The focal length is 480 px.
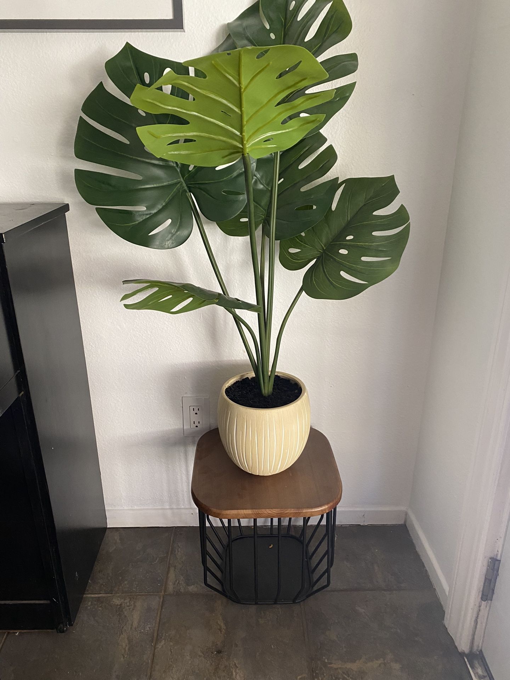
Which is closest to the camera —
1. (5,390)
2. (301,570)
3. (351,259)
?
(5,390)

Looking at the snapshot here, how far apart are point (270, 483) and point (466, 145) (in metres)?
0.95

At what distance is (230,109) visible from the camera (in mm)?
740

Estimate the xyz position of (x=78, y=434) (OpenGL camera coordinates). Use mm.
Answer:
(-480, -257, -1298)

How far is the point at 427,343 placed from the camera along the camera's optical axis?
1.38 m

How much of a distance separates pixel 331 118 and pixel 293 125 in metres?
0.43

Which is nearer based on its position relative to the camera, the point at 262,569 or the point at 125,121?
the point at 125,121

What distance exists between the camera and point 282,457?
1.15 meters

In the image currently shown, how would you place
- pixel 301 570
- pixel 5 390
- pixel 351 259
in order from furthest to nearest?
pixel 301 570 → pixel 351 259 → pixel 5 390

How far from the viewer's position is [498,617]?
1.09 metres

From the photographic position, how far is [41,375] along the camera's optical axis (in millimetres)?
1059

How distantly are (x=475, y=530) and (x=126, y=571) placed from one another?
96cm

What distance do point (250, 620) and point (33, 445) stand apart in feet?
2.36

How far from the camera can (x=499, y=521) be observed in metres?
1.08

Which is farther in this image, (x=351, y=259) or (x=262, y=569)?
(x=262, y=569)

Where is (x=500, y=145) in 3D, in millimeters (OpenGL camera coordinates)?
(517, 409, -1001)

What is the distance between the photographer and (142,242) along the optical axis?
110 centimetres

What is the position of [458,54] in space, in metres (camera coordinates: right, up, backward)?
(0.48, 0.68, -1.13)

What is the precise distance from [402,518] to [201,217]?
1151 mm

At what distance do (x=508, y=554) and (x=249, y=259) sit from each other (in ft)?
3.05

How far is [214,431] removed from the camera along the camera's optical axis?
1.39 m

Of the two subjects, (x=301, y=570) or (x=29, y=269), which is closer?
(x=29, y=269)

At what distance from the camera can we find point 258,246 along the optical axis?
1261 millimetres
